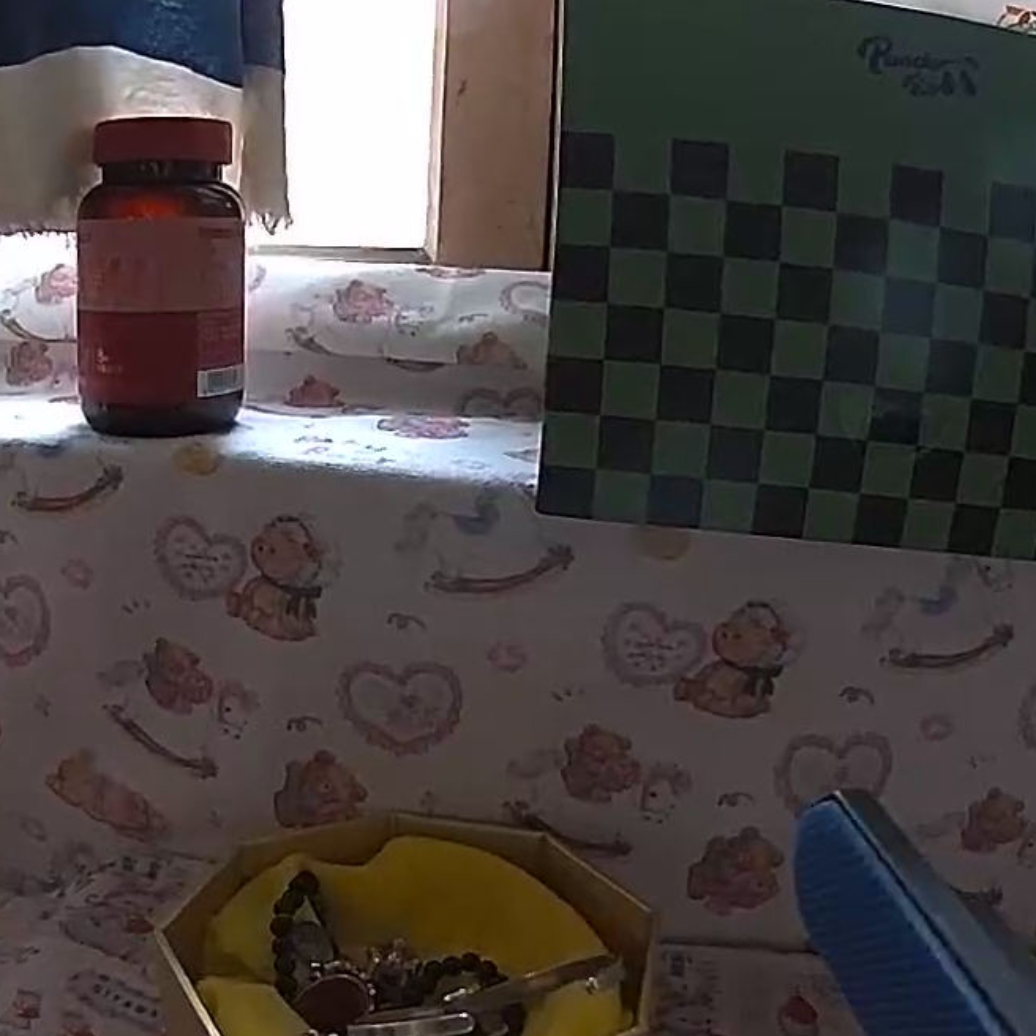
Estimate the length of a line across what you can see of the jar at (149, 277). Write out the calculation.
Physical size: about 5.4 cm
Endpoints: (78, 277), (243, 277)
Size in the image = 243 - 78 = 165 px
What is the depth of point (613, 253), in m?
0.213
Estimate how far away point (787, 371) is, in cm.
21.1
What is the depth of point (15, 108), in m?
0.252
